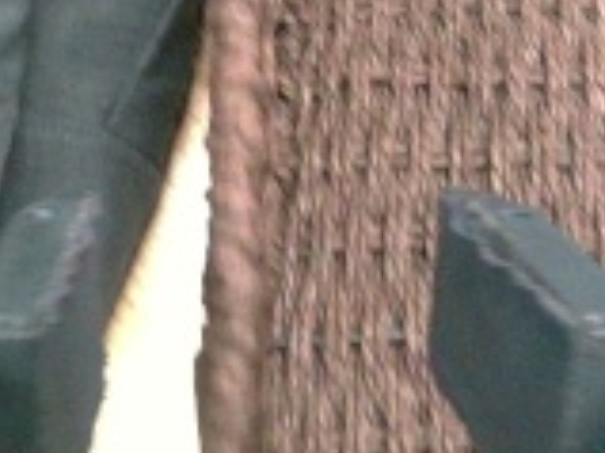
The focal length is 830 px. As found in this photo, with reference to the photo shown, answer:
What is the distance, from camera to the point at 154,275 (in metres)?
0.233

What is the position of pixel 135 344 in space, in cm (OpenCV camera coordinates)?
(-4.7, 3.2, 22.5)

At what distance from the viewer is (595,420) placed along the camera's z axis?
78 millimetres

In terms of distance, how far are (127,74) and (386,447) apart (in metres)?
0.118

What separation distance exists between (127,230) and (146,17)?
6.0 cm

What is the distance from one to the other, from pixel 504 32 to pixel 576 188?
0.054 m

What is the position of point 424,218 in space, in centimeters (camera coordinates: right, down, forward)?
(3.3, -0.2, 23.8)

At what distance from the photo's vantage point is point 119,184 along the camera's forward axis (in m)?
0.214

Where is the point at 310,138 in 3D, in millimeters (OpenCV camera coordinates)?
(1, -26, 248)

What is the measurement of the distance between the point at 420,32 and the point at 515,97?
0.035 meters

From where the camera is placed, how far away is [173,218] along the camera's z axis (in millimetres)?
239

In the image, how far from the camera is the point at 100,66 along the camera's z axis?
0.705ft

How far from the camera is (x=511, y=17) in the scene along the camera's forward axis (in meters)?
0.263

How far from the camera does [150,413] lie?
21.8 centimetres

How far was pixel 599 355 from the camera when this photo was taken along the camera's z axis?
0.248ft

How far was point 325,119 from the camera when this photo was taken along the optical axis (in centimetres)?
25.0

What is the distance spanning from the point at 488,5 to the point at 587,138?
0.172 feet
